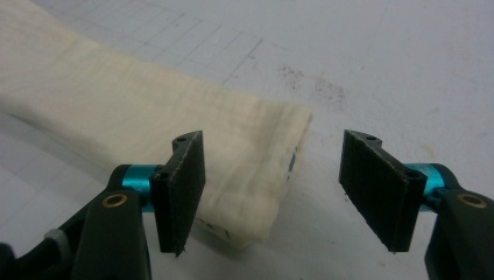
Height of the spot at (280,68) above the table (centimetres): 0
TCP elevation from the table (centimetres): 2
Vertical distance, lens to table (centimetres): 12
